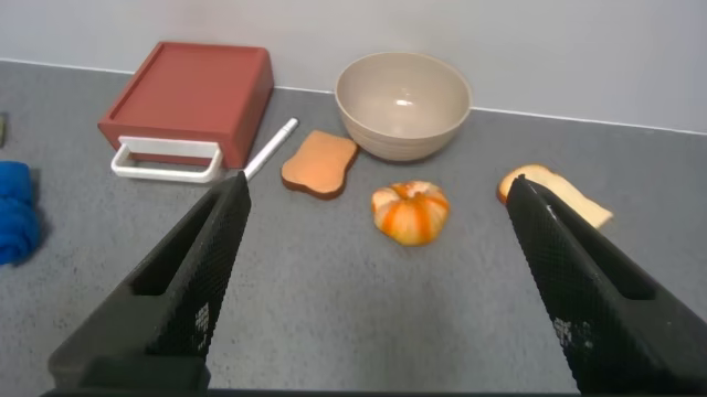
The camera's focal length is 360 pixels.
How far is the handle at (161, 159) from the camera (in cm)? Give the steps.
Physical size: about 15.5 cm
Endpoints: (114, 156), (220, 163)
Size in pixels = sqrt((220 - 114)^2 + (163 - 156)^2) = 106 px
Depth = focal length * physical size / size in pixels = 360 * 15.5 / 106 = 52.6 cm
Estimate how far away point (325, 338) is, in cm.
41.0
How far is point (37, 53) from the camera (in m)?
0.693
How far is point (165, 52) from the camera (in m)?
0.612
